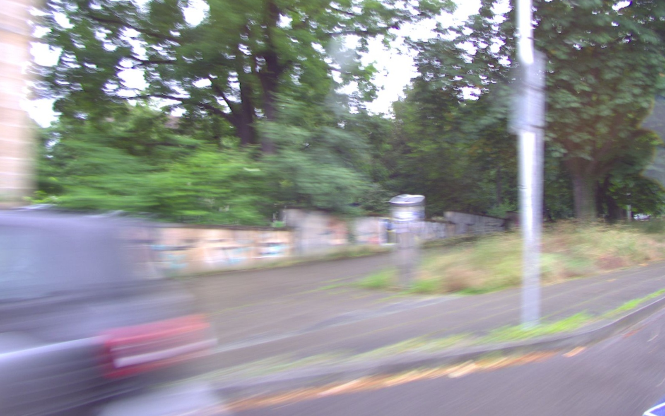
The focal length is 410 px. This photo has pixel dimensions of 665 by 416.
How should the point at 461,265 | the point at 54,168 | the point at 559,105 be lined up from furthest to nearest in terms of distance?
the point at 559,105, the point at 54,168, the point at 461,265

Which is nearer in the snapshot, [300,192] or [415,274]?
[415,274]

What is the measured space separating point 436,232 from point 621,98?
349 inches

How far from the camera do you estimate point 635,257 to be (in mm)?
11562

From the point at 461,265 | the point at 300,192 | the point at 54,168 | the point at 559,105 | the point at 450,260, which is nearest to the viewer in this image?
the point at 461,265

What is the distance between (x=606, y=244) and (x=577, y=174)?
9855mm

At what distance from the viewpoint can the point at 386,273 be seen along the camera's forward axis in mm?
8539

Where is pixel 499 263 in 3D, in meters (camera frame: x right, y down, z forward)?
(3.16, 1.02, 7.81)

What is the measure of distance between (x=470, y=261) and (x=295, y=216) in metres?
5.25

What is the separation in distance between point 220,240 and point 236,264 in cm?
77

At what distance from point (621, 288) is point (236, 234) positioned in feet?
26.3

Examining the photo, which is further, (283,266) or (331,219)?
(331,219)

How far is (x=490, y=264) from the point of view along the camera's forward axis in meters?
8.09

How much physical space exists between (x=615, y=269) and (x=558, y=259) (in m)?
1.74

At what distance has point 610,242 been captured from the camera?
10805 millimetres

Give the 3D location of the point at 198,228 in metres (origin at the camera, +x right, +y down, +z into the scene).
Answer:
(-3.05, 0.45, 9.28)

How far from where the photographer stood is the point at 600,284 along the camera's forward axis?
7634 mm

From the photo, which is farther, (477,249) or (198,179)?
(198,179)

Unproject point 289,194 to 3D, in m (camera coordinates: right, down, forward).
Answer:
(-1.34, -0.40, 12.73)

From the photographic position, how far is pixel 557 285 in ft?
25.1

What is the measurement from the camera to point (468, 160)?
1201 inches

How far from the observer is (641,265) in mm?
10435

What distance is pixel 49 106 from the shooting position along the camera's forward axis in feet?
68.8
